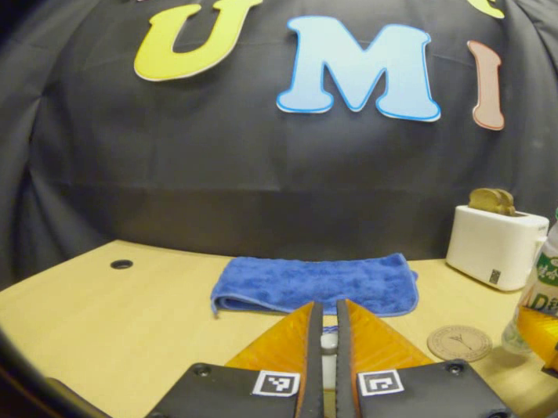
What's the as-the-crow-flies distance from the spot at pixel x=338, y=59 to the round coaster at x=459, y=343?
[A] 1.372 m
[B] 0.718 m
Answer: [B] 0.718 m
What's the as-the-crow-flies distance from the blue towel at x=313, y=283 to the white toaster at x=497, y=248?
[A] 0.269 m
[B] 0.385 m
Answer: [B] 0.385 m
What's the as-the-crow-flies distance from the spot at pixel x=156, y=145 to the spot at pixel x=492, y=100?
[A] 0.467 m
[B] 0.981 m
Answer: [B] 0.981 m
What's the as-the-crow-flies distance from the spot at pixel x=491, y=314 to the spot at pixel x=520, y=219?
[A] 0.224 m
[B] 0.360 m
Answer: [A] 0.224 m
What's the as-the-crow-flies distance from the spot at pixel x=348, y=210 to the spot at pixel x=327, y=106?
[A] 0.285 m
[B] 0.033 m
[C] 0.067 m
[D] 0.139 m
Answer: [A] 0.285 m
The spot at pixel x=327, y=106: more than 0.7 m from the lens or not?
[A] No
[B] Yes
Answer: [A] No
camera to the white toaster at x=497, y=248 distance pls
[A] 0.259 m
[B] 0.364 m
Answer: [B] 0.364 m
